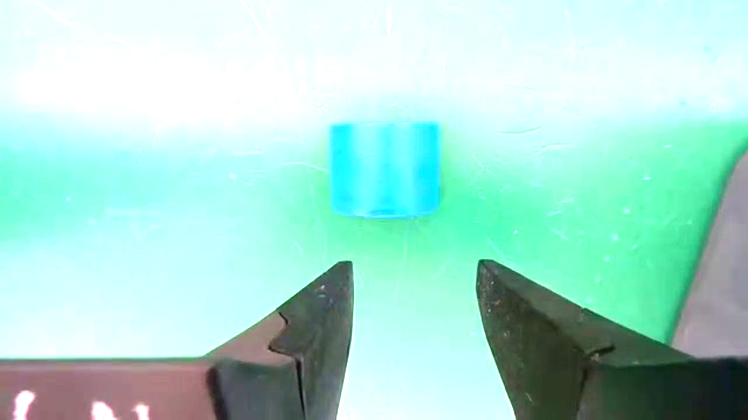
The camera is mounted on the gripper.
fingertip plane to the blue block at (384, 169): 11 millimeters
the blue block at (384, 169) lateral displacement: 8 millimeters to the left
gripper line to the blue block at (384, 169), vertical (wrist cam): 30 millimeters up
